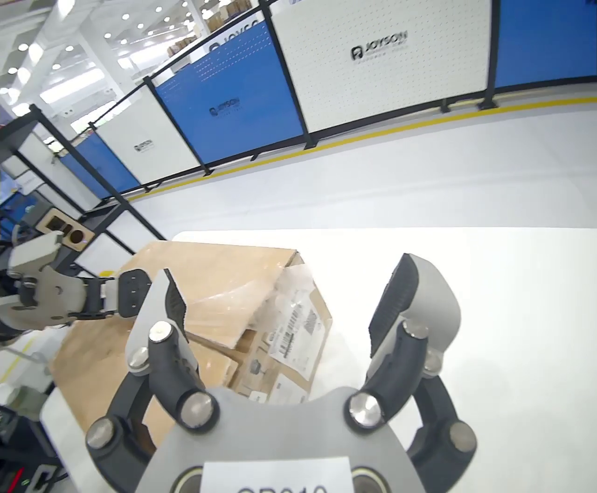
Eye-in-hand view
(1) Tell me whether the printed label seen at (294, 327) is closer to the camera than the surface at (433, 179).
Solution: yes
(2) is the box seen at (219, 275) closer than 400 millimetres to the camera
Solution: yes
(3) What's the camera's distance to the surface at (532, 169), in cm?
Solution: ~109.8 centimetres
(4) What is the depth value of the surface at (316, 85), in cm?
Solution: ~195.9 centimetres
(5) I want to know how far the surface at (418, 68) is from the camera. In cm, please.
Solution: ~165.2 centimetres
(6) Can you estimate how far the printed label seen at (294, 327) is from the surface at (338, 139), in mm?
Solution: ~2359 millimetres
